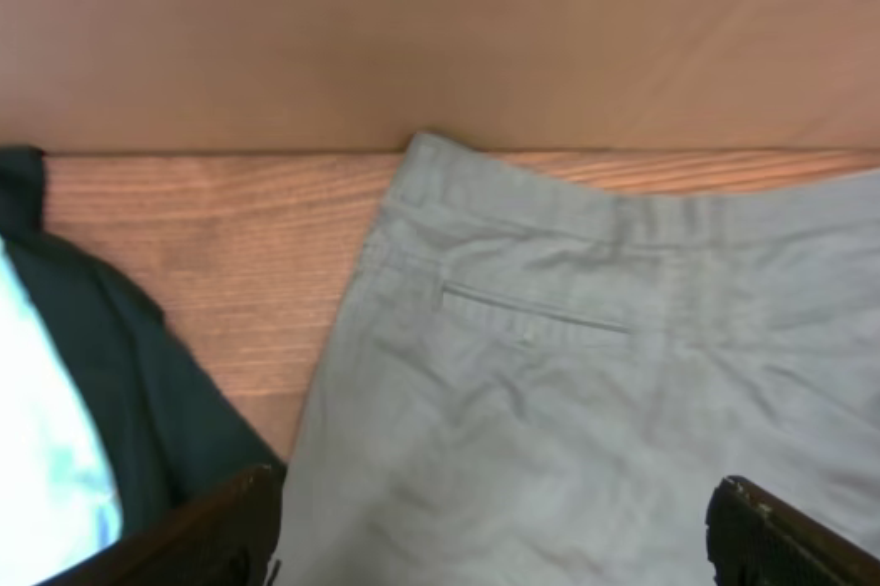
Q1. For someone being photographed and looking back at this camera, is the cloth at (603,349) on their left or right?
A1. Left

Q2. Trimming one side off the image so that the part of the cloth at (603,349) is cut out, which side goes, the left or right?
A2. Right

